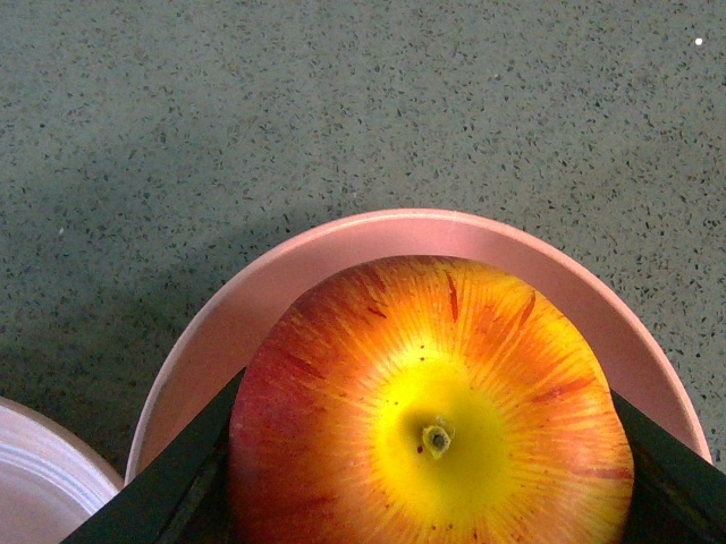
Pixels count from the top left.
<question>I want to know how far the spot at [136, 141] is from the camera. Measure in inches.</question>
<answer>7.4 inches or so.</answer>
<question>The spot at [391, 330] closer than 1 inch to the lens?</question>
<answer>No.</answer>
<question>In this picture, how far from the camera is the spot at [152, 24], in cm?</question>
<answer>It's roughly 20.9 centimeters from the lens.</answer>
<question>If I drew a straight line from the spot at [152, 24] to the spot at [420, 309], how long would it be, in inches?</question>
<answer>Somewhere around 8.4 inches.</answer>
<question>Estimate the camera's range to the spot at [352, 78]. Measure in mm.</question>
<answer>It's about 202 millimeters away.</answer>
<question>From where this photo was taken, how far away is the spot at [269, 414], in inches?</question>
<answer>It's 2.7 inches away.</answer>
